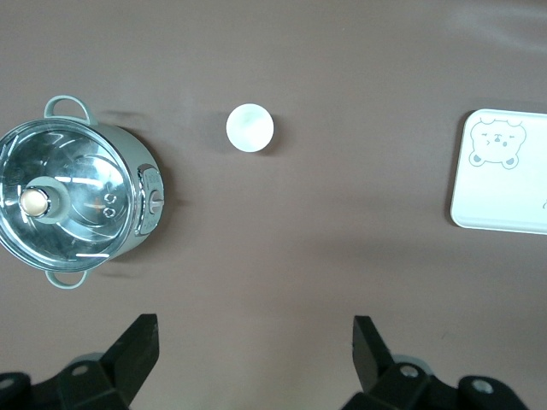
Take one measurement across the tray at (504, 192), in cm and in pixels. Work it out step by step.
True span ≈ 22.1 cm
Opposite edges: (497, 230), (507, 111)
Span in pixels = √((507 − 497)² + (230 − 111)²) = 119 px
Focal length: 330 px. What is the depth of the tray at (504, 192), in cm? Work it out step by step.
Distance = focal length × true span ÷ span in pixels = 330 × 22.1 ÷ 119 = 61.3 cm
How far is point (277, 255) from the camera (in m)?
0.654
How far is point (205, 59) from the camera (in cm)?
60.3
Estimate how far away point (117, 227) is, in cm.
53.4
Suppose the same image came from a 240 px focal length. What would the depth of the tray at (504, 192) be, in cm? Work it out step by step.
Distance = focal length × true span ÷ span in pixels = 240 × 22.1 ÷ 119 = 44.6 cm
